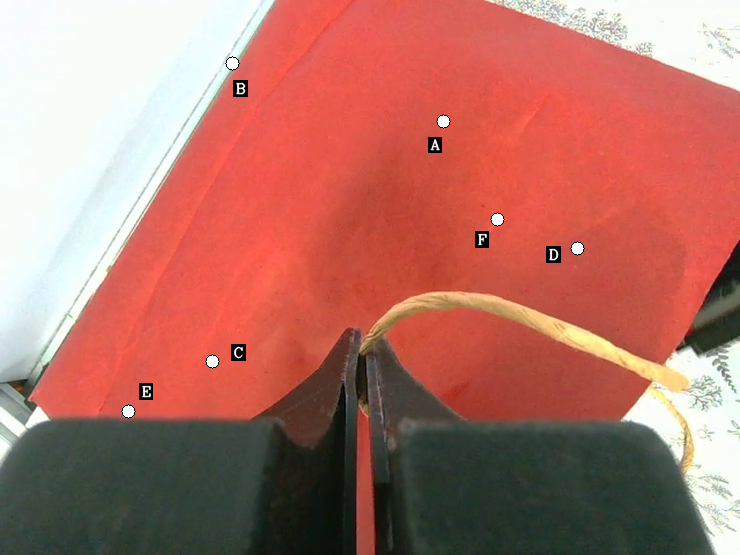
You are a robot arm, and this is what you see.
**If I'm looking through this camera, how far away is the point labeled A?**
229 mm

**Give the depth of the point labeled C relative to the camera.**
244 mm

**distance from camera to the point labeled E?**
253 mm

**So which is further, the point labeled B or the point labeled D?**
The point labeled B

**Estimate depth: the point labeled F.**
216 mm

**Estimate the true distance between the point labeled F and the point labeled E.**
222 mm

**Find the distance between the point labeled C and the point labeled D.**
190 mm

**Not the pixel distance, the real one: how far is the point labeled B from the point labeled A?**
309 mm

